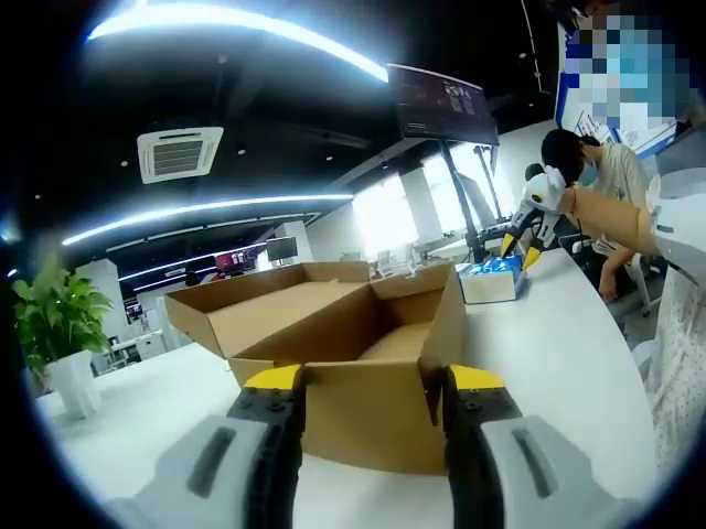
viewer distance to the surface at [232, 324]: 0.22m.
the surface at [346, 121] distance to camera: 2.78m.
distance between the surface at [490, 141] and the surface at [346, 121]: 2.56m.
